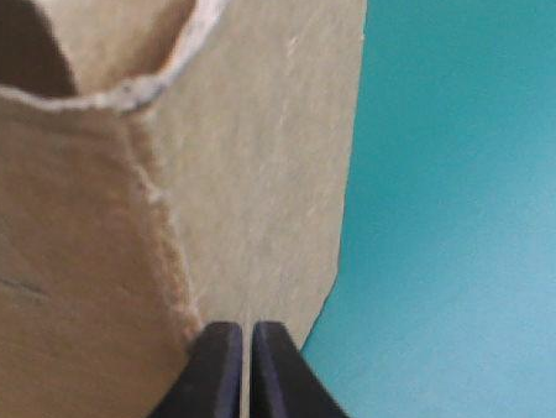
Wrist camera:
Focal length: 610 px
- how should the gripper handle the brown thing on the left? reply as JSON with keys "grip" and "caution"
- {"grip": "pinch one side wall lightly", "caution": "don't squeeze hard, the sides can crease or crush"}
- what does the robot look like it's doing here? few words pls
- reaching toward a cardboard box
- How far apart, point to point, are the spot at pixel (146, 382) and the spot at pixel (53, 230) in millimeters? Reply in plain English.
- Around 49 millimeters, point to point.
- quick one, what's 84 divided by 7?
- 12
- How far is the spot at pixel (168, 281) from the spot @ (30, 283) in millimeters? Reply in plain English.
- About 35 millimeters apart.
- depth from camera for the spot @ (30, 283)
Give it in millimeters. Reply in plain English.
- 117 millimeters from the camera.
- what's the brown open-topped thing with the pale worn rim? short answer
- a cardboard box
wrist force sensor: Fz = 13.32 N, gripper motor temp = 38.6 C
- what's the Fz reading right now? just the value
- 13.32 N
